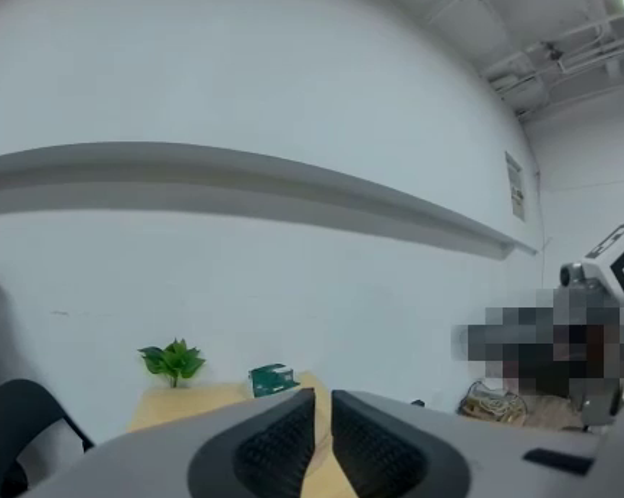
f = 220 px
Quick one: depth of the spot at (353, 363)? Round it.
The depth is 87 cm.

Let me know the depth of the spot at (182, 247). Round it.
Estimated at 68 cm.

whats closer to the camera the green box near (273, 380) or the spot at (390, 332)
That would be the green box near (273, 380).

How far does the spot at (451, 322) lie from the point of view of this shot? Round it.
115 cm.

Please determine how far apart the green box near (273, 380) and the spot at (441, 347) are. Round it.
Looks like 105 cm.

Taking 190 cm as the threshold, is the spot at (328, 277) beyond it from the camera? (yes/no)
No.

